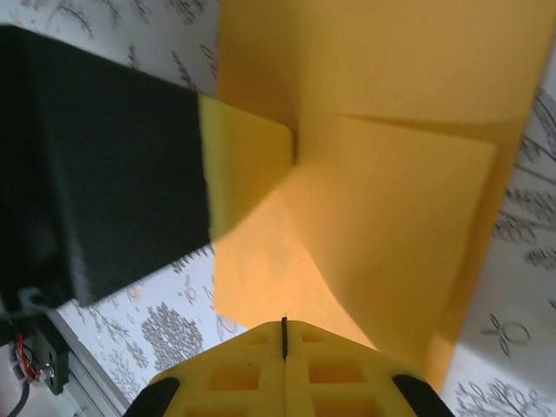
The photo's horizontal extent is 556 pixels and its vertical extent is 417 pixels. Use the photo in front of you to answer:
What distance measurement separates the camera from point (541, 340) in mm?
82

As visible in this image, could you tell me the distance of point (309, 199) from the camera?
111 mm

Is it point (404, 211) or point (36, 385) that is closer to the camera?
point (404, 211)

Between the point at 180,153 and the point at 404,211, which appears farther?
the point at 404,211

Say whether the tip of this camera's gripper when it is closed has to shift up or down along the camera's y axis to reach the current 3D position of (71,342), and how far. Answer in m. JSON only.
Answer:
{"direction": "down", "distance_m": 0.079}

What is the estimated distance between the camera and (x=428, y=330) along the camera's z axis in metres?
0.10

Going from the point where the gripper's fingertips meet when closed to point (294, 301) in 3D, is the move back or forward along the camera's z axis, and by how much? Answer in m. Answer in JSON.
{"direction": "forward", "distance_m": 0.033}

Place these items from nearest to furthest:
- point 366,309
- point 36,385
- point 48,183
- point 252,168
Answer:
point 48,183, point 252,168, point 366,309, point 36,385

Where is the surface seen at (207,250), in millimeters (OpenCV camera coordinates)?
(-32, 19, 149)

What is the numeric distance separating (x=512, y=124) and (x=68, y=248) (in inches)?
3.96

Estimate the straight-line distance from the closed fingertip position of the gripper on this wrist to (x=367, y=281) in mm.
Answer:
31

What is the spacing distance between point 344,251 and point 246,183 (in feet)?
0.14

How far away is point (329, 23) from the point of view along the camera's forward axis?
0.09 meters

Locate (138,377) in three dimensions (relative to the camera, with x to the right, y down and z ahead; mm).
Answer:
(-94, 112, 222)

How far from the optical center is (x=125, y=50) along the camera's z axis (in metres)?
0.15

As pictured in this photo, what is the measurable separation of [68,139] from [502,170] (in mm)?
93

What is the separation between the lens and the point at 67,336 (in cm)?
28.9

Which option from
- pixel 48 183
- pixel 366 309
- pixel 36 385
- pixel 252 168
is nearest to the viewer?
pixel 48 183

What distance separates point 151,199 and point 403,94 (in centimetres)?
6.7

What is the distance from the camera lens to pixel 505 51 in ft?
0.24

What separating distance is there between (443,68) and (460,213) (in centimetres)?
3.6

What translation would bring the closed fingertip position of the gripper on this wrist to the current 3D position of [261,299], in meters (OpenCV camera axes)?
(-0.009, 0.001, 0.042)

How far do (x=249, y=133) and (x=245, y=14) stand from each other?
52mm

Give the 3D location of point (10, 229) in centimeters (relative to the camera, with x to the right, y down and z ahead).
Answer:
(-5.7, 0.5, 7.1)

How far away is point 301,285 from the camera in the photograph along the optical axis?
0.12 meters

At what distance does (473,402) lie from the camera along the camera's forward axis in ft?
0.31

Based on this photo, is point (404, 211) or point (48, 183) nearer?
point (48, 183)
